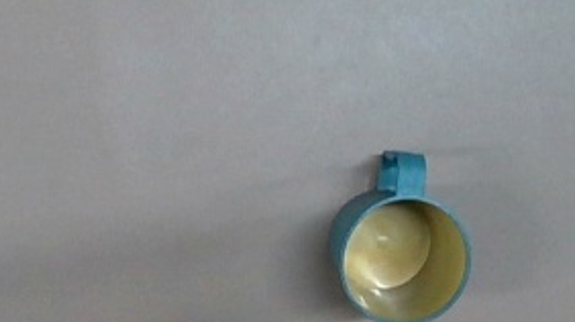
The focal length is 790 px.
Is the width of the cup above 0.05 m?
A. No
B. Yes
B. Yes

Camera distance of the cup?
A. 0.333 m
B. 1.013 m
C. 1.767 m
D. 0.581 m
D. 0.581 m

